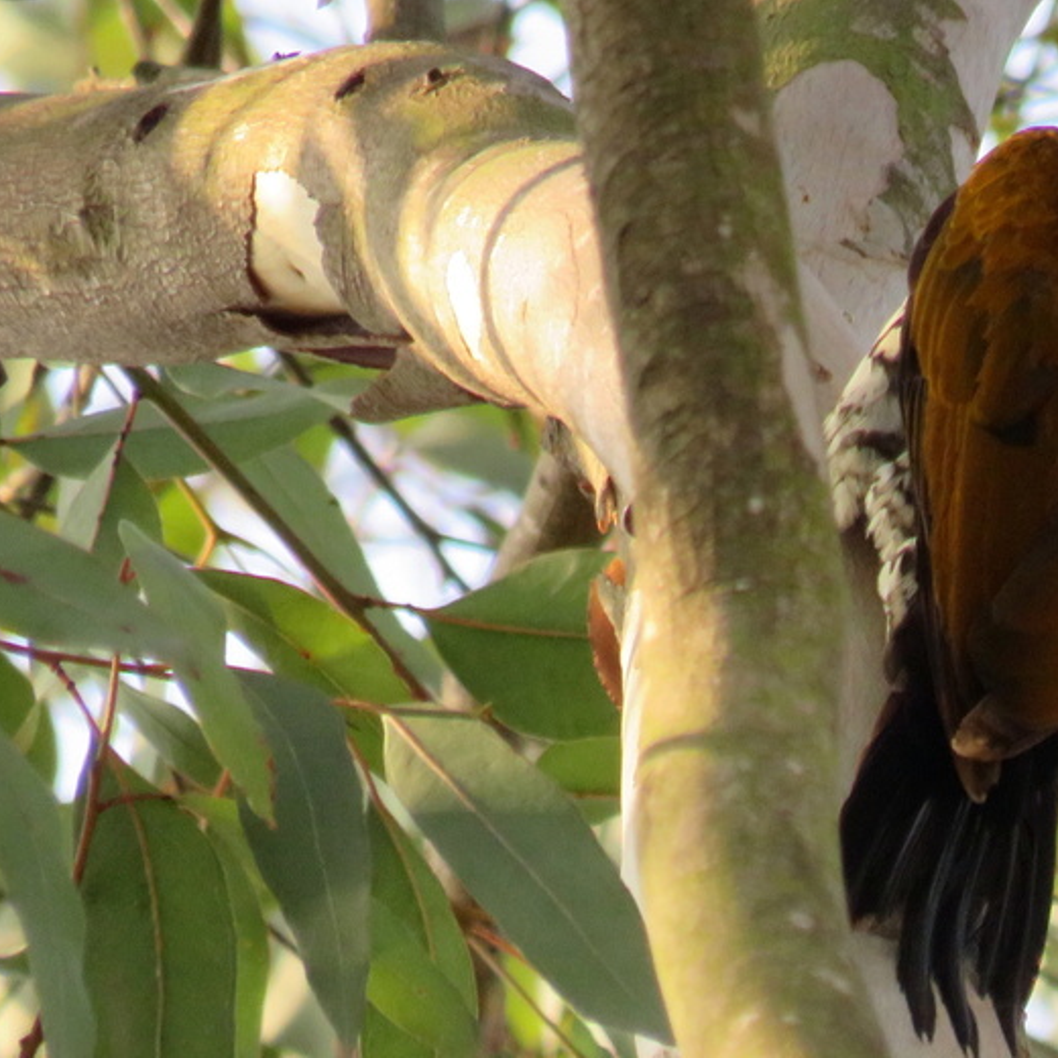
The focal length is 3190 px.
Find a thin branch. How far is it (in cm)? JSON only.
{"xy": [271, 521], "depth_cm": 86.9}
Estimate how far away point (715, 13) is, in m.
0.530
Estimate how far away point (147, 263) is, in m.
0.756
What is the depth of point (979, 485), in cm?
79.0
